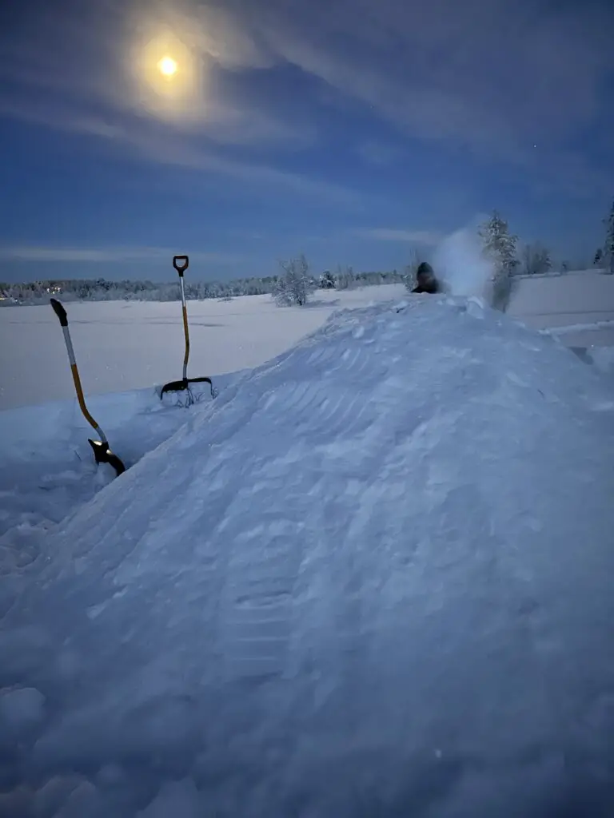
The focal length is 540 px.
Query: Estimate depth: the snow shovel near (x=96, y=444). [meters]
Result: 3.86 m
